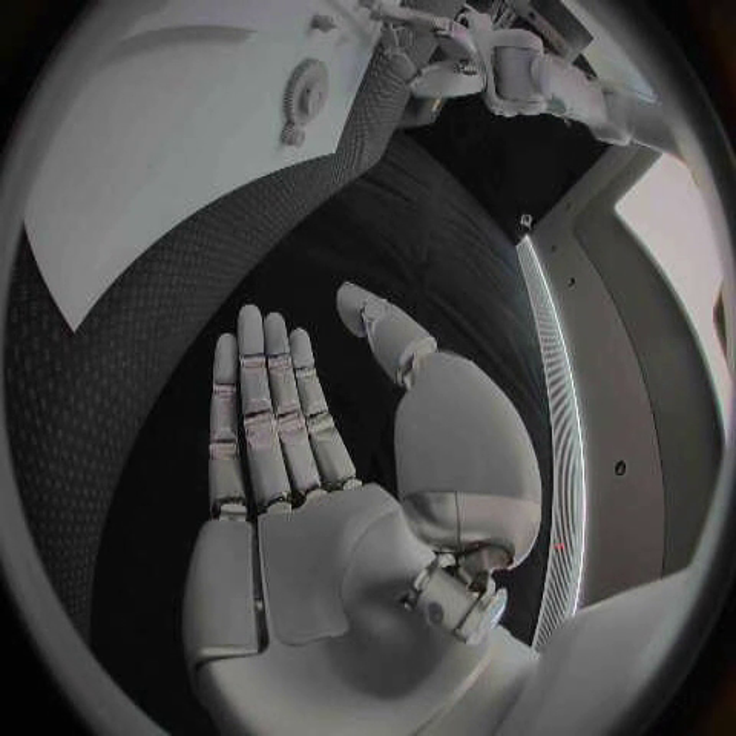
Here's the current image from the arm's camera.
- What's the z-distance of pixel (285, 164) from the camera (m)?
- ~0.191 metres
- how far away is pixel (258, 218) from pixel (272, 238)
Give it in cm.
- ~6.2 centimetres
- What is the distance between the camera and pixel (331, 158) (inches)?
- ~11.6 inches
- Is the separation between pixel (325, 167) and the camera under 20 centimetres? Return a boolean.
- false
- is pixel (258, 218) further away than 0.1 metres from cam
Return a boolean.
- true
